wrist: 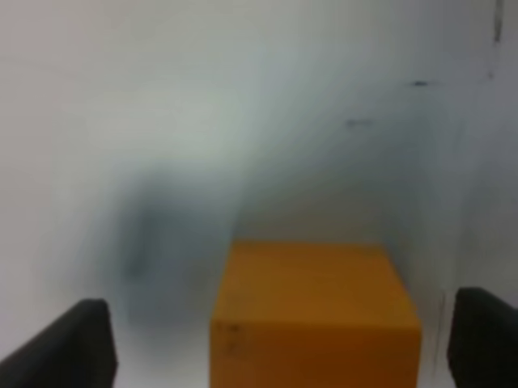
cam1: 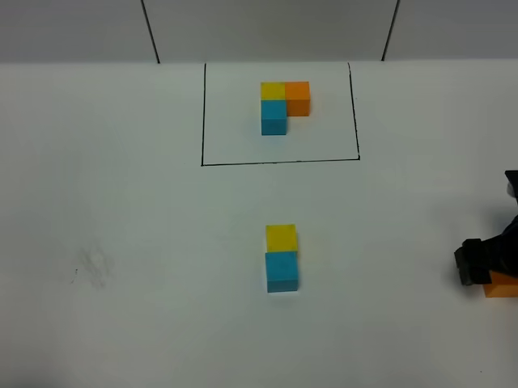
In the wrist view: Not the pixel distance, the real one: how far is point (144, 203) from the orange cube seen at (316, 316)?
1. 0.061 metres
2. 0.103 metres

1

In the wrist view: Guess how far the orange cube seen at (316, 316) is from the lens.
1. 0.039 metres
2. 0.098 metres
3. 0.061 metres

2

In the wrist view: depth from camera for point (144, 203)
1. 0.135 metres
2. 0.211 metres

1

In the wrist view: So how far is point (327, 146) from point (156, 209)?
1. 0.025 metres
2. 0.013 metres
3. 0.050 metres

3

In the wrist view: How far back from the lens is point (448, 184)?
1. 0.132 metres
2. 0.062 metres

1

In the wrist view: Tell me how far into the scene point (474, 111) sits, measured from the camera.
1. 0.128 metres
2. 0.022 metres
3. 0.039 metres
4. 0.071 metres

1

